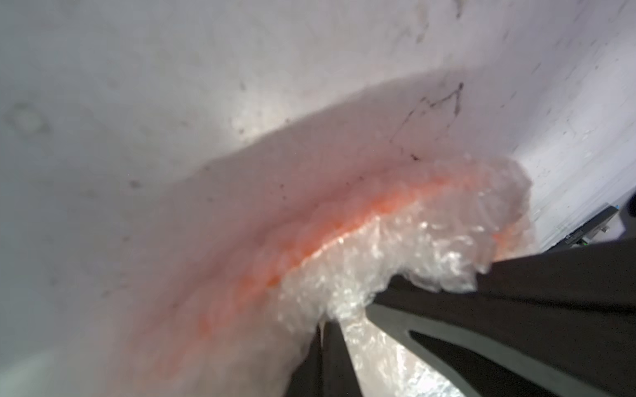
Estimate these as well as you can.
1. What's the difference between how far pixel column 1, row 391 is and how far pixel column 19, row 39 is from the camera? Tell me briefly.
1.5 in farther.
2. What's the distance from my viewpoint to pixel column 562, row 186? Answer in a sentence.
Its depth is about 7.1 in.
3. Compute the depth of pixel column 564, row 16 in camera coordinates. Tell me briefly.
Around 2.8 in.
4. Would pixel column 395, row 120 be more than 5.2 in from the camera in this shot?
no
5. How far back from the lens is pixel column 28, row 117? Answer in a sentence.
The depth is 1.5 in.
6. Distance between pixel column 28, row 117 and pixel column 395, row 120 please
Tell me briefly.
Somewhere around 2.6 in.
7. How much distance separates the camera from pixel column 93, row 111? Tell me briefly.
1.6 in.
